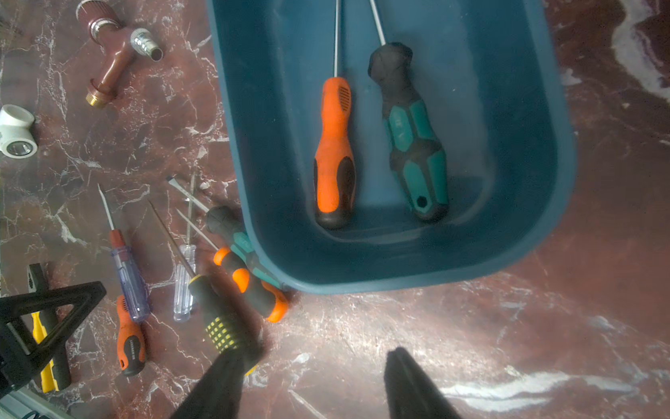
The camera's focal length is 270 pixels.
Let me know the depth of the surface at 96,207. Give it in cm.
33.3 cm
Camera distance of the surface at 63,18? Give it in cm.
35.3 cm
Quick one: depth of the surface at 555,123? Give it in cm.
11.7 cm
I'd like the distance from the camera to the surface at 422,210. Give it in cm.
16.9 cm
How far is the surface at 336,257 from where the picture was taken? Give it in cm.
19.6 cm
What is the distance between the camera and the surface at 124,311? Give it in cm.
29.5 cm
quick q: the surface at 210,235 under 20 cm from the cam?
No
